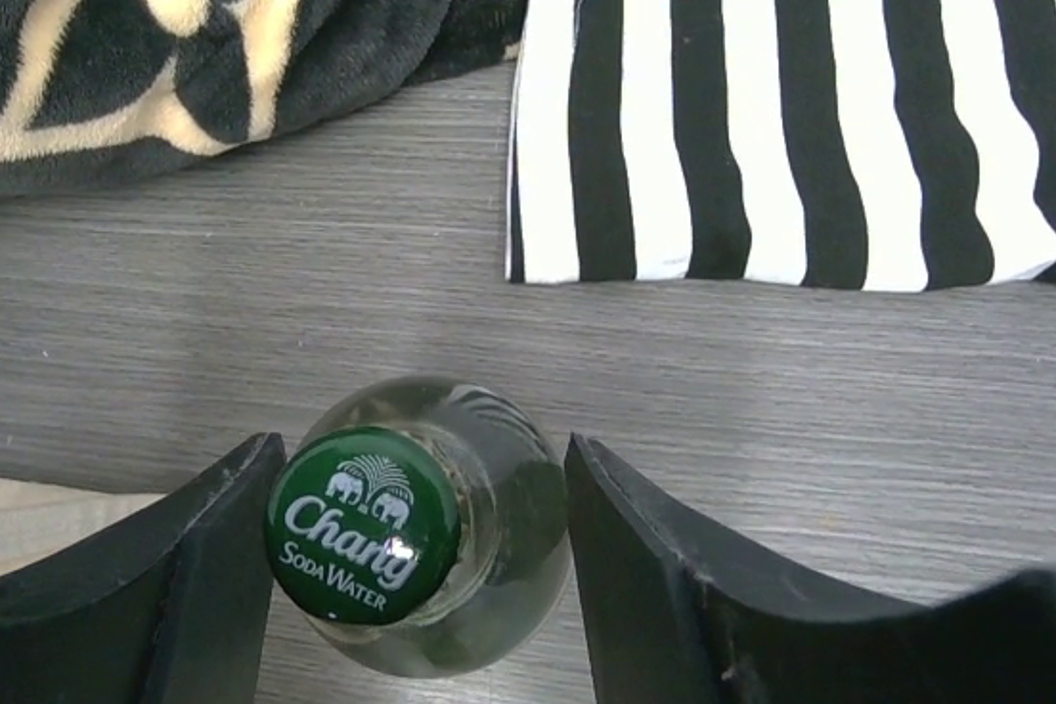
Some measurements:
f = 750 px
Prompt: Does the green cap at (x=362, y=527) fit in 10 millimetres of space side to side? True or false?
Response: False

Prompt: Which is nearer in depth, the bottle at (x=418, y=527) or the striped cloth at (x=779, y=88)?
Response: That would be the bottle.

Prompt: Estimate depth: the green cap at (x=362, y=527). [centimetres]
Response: About 10.9 centimetres.

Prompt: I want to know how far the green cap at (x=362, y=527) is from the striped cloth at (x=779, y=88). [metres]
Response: My estimate is 0.239 metres.

